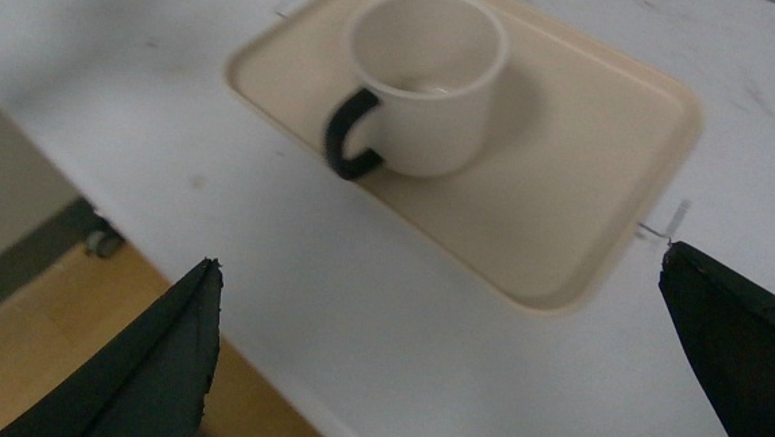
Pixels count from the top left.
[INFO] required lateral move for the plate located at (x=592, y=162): right
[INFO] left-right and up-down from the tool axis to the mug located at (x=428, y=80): 3.1 cm to the right, then 9.6 cm down
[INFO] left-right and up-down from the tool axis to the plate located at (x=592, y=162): 13.9 cm to the right, then 12.7 cm down
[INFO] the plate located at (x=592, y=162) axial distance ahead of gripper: 23.5 cm
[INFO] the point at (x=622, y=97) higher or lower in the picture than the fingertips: higher
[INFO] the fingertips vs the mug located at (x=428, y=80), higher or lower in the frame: lower
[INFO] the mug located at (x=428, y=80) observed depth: 41.0 cm
